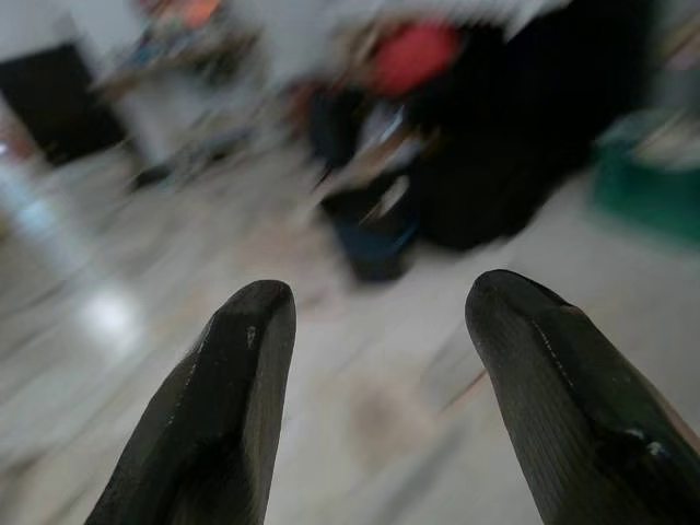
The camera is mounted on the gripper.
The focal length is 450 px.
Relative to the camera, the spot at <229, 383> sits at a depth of 63 mm.
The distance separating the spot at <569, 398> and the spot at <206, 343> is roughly 54 mm.
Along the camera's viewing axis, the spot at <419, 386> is 945 mm out.
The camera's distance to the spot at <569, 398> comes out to 62 mm.
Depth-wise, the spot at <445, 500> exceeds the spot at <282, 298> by 694 mm.
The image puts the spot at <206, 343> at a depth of 70 mm.
